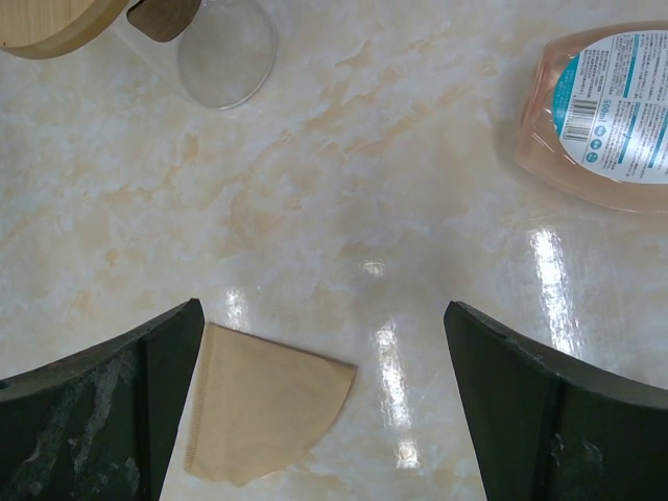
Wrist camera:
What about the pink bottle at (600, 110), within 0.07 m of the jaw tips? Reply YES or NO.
NO.

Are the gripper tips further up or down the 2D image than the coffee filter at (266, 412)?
Up.

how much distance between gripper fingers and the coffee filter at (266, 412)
17.1 cm.

